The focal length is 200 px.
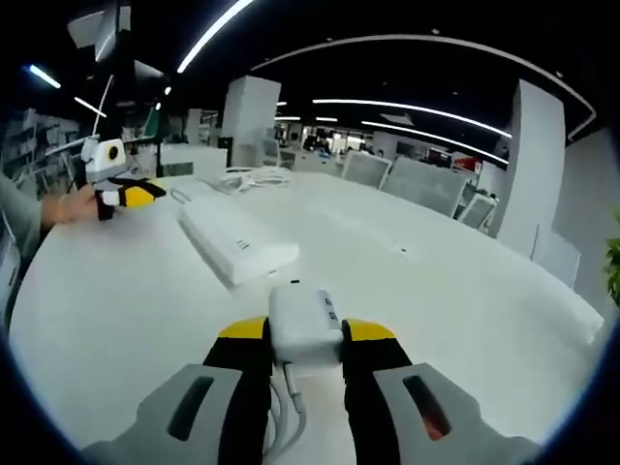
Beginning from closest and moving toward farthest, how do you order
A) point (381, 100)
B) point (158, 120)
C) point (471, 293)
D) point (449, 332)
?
1. point (449, 332)
2. point (471, 293)
3. point (158, 120)
4. point (381, 100)

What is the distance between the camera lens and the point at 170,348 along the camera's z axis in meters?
0.106

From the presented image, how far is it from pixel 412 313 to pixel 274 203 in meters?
0.363

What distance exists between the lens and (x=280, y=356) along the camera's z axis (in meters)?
0.083

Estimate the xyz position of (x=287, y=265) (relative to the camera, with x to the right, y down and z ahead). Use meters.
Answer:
(-0.025, 0.040, 0.239)

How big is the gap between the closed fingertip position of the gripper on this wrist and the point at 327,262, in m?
0.140

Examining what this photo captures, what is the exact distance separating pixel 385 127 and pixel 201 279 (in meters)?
5.259

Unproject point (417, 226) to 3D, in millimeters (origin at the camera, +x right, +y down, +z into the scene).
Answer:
(292, -16, 501)

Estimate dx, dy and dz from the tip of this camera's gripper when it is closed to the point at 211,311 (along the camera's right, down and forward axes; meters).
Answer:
(-0.094, 0.013, 0.025)

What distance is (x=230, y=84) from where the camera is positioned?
4081mm

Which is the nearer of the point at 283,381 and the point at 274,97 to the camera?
the point at 283,381

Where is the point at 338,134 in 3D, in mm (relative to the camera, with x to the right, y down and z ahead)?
(730, -2405, 4616)

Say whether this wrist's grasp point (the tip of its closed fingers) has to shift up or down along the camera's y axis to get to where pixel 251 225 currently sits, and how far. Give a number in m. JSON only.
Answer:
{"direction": "up", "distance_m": 0.064}

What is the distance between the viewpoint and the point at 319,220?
1.344 ft

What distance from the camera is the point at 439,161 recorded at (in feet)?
12.198

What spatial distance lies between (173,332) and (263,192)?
0.458m

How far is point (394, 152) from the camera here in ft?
14.161

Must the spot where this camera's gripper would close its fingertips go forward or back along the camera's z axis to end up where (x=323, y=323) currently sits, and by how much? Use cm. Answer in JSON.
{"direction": "back", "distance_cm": 3.1}

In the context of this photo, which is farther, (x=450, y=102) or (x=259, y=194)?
(x=450, y=102)

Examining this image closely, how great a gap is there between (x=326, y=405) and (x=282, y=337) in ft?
0.219

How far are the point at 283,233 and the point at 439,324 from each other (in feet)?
0.826

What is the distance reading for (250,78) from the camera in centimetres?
368.6

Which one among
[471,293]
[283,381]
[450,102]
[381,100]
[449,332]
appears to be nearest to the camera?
[283,381]

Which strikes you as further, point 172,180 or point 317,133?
point 317,133

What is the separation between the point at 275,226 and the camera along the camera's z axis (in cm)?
34.1

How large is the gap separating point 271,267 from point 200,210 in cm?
15.8

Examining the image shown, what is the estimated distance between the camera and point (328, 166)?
2.574 meters
